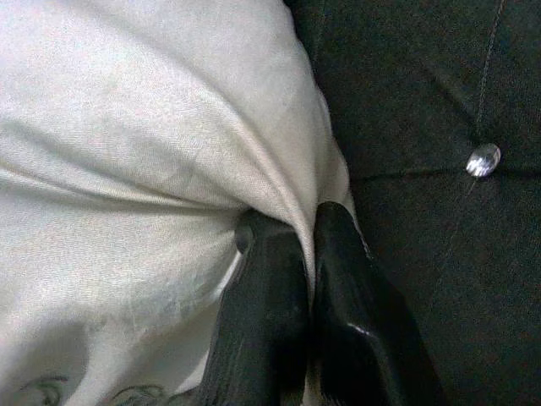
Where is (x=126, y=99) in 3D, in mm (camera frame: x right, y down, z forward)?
(-34, -24, 81)

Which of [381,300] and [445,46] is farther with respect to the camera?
[445,46]

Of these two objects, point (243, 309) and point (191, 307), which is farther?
point (191, 307)

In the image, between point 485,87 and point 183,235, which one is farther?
point 485,87

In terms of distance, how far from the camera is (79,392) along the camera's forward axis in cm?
10.0

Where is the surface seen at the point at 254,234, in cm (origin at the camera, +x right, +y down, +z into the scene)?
(-0.4, 0.7, 7.3)

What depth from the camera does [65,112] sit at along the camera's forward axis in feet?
0.275

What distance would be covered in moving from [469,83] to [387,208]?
107 millimetres

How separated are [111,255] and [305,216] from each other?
0.182 feet

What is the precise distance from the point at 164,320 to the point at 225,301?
0.128 feet

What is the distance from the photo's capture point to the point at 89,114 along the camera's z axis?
0.083 m

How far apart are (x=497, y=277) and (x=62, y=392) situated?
0.231 metres

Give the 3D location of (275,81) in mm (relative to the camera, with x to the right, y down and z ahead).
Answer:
(1, -31, 89)

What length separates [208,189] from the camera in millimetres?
85

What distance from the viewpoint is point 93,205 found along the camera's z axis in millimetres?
92

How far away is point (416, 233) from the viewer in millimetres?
261

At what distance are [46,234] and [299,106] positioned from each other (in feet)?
0.251

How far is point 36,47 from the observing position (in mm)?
87

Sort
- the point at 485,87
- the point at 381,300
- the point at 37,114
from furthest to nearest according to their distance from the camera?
the point at 485,87 > the point at 37,114 > the point at 381,300

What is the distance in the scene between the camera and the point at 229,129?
0.254 feet

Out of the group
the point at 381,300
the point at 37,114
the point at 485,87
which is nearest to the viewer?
the point at 381,300

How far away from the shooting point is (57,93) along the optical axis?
85 millimetres

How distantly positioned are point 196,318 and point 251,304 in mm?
44
